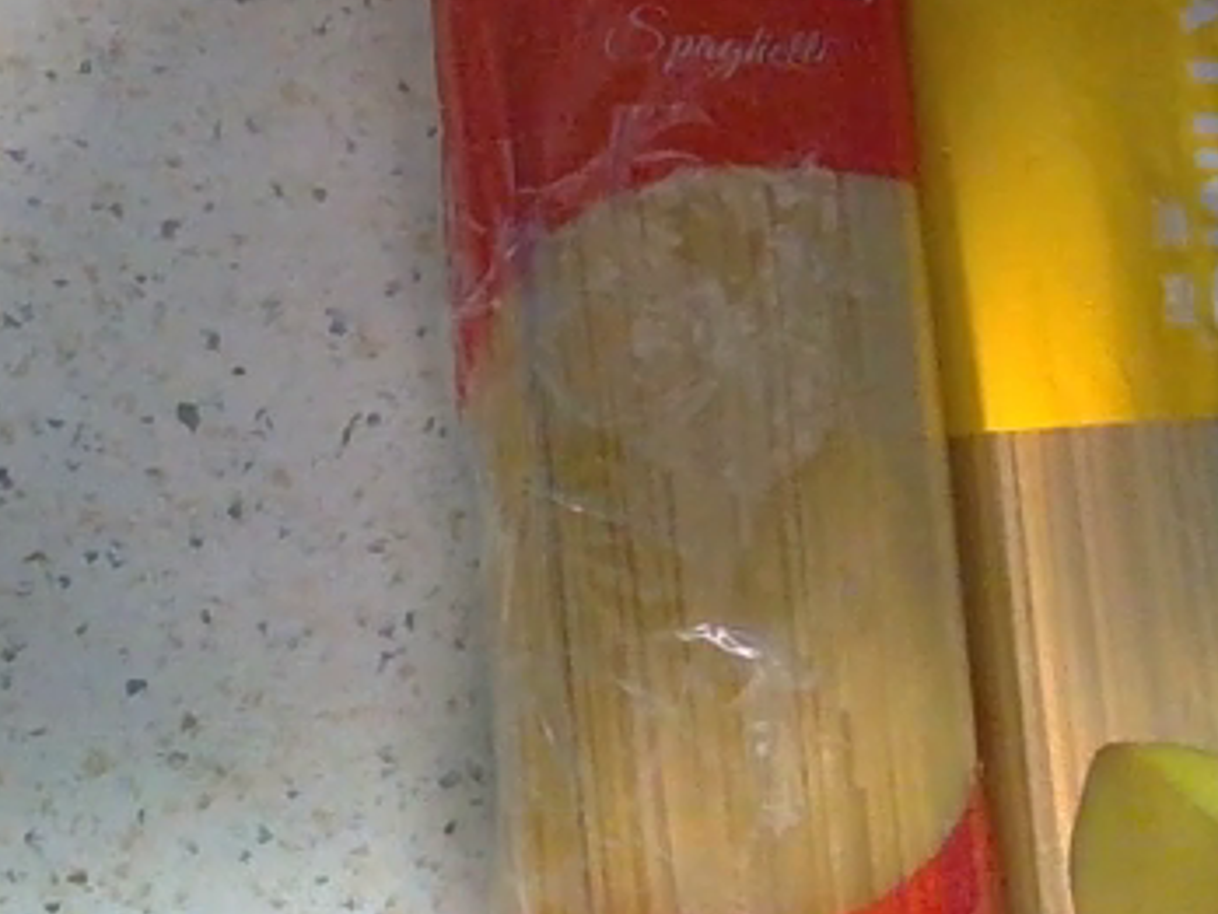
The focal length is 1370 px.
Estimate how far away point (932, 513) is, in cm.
21.4
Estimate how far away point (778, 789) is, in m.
0.194
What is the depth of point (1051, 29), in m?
0.235
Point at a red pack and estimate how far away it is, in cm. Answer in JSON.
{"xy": [687, 425], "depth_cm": 20.0}
